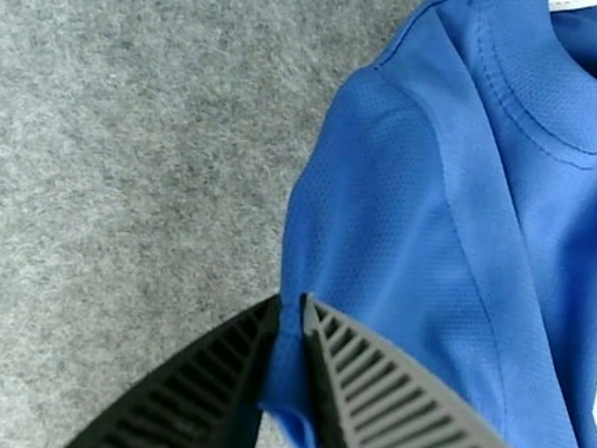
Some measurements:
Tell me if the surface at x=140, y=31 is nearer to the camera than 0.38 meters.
Yes
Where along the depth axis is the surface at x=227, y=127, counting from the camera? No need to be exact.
0.21 meters
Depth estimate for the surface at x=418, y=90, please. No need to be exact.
0.18 meters
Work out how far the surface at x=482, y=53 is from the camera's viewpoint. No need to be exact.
0.19 meters
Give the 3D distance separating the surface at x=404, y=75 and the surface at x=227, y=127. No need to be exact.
0.06 meters
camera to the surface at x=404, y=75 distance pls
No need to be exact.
0.18 meters
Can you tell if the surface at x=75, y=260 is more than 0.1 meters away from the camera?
Yes
